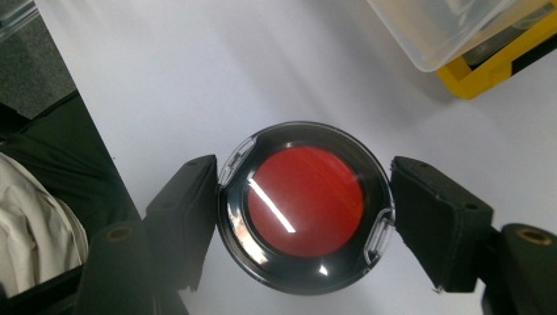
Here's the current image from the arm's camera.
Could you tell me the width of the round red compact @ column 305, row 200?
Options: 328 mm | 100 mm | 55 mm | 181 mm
55 mm
